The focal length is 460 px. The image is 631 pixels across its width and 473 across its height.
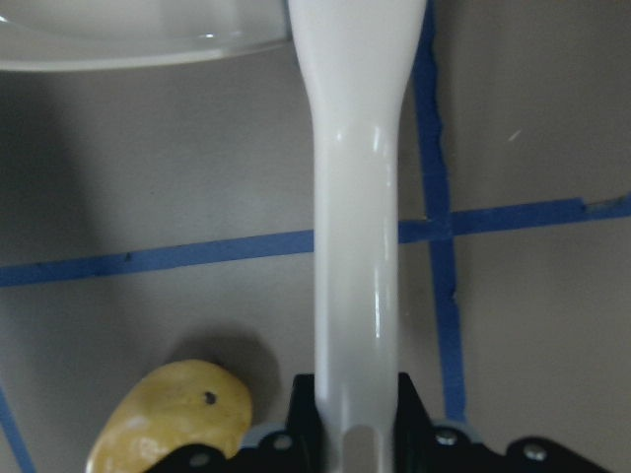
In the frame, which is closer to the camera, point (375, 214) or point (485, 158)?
point (375, 214)

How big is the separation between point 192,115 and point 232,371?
12.2 cm

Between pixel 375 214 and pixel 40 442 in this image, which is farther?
pixel 40 442

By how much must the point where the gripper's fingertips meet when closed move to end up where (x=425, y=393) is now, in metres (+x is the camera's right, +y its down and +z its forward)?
(0.037, 0.014, 0.051)

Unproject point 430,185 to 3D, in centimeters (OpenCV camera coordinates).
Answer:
(4.3, -1.9, 18.1)

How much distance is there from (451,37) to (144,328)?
186mm

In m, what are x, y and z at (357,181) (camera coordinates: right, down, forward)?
(0.010, -0.014, 0.123)

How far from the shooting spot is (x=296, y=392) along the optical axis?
0.466 ft

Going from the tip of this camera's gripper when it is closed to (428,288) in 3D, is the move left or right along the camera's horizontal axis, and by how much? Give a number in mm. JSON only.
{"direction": "right", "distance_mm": 35}

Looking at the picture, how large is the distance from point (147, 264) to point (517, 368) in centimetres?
17.3

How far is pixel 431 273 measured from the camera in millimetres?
192

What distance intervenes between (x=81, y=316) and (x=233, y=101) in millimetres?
133

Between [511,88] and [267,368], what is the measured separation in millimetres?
159

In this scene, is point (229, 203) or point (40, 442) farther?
point (40, 442)

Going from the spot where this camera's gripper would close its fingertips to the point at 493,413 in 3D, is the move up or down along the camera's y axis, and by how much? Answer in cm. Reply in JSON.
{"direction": "down", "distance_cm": 2.3}

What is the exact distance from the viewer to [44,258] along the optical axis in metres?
0.22

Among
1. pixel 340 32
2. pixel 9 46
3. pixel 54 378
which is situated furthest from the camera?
pixel 54 378

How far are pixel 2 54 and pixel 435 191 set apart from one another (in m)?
0.17

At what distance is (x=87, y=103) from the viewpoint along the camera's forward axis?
0.19m

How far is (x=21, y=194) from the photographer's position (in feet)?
0.69

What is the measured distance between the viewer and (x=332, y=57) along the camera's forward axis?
12.0cm

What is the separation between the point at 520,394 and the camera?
20.5cm

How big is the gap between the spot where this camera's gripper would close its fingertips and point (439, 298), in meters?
0.06

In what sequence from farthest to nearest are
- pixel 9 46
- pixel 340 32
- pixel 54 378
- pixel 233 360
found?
pixel 54 378
pixel 233 360
pixel 9 46
pixel 340 32

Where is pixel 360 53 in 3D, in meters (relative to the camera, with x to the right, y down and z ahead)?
(0.010, -0.047, 0.119)

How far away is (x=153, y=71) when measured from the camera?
7.20 inches

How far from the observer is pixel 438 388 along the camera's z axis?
0.21 meters
